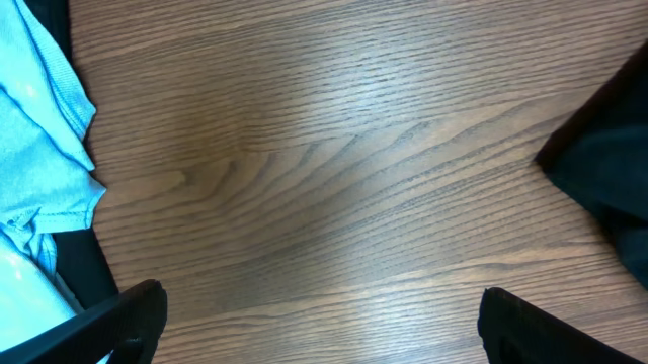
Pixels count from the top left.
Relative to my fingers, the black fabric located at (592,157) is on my right.
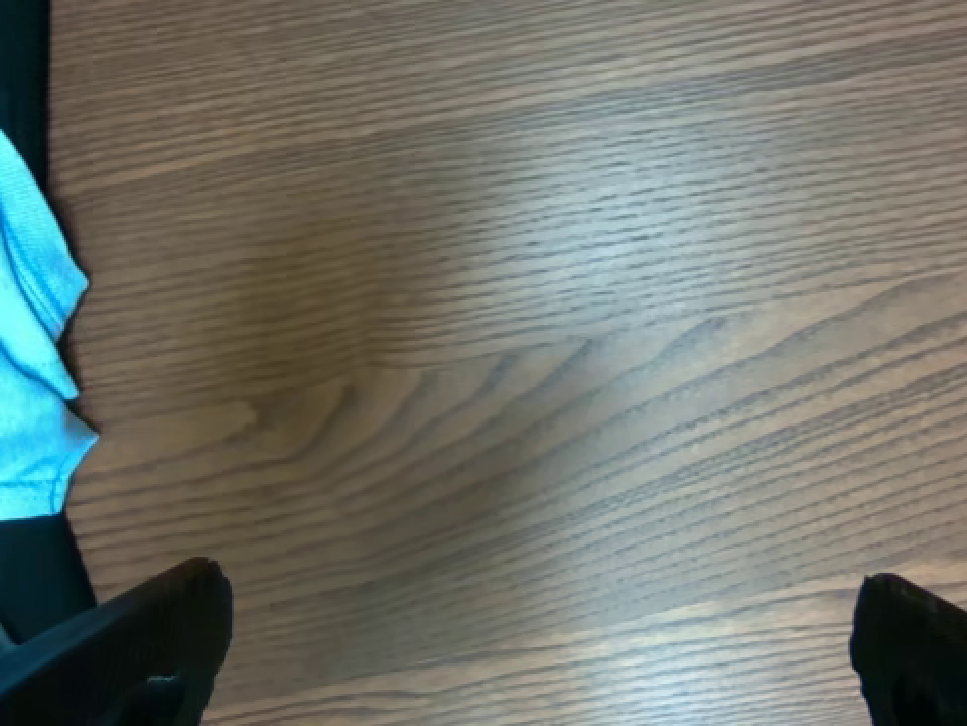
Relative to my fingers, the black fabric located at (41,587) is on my left.
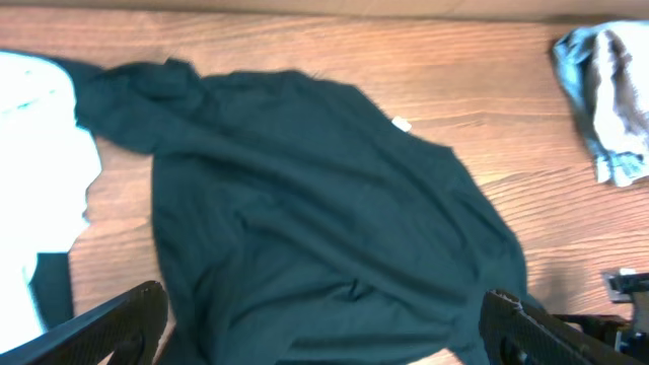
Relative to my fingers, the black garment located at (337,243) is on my right.
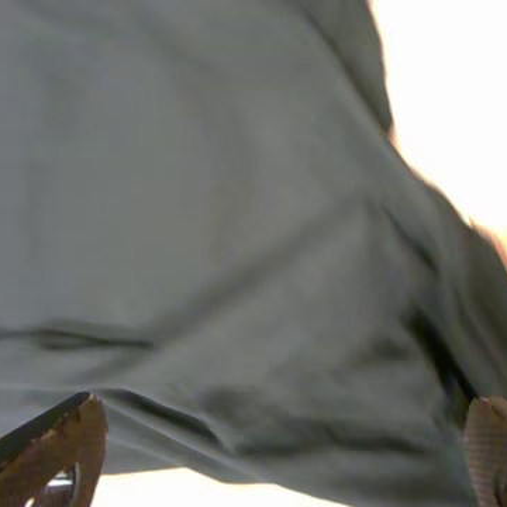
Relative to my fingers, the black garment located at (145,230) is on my left.
